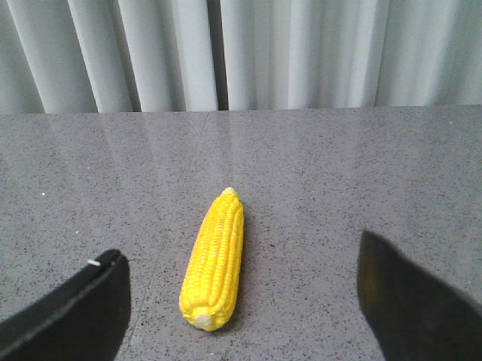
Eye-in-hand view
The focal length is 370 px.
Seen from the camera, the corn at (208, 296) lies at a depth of 30.4 cm.
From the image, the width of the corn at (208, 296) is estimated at 4.7 cm.
